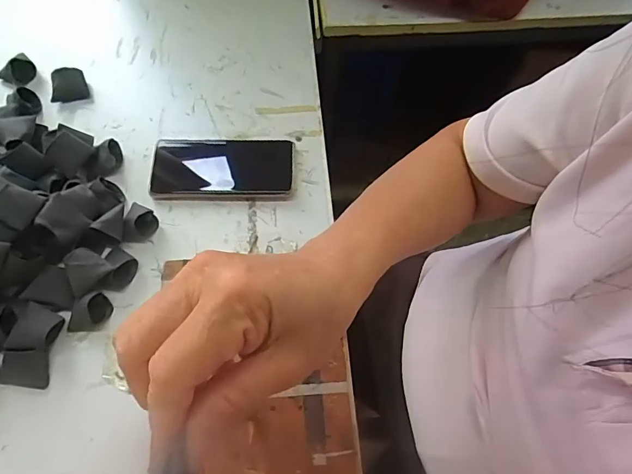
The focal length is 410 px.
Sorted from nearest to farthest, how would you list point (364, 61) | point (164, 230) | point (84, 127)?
point (164, 230) < point (84, 127) < point (364, 61)

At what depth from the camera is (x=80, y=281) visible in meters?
0.397

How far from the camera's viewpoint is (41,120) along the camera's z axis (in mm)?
493

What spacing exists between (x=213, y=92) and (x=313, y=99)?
5.02 inches

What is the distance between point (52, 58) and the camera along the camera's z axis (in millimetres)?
549

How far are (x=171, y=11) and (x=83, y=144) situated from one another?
24.6 cm

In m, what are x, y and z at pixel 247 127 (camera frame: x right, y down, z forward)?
(-0.084, -0.135, 0.509)

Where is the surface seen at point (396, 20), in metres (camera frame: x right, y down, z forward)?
(0.112, -0.303, 0.576)

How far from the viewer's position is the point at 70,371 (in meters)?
0.395

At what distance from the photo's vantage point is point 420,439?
0.375 metres

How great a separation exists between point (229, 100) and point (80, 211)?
0.223 m

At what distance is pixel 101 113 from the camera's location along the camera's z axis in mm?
509

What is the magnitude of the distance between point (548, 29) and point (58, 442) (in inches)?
31.54

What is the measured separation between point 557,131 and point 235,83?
1.310 feet

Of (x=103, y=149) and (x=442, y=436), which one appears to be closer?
(x=442, y=436)

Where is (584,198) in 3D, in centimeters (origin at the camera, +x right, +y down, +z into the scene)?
(15.5, -2.2, 23.8)

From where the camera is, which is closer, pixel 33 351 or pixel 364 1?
pixel 33 351

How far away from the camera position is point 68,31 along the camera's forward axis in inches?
22.11

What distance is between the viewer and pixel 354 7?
57.5 centimetres

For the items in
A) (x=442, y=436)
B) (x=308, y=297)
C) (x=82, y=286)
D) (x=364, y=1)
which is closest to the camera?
(x=308, y=297)

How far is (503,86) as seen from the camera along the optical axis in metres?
0.913

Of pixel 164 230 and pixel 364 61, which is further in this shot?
pixel 364 61

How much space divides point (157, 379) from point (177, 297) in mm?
31
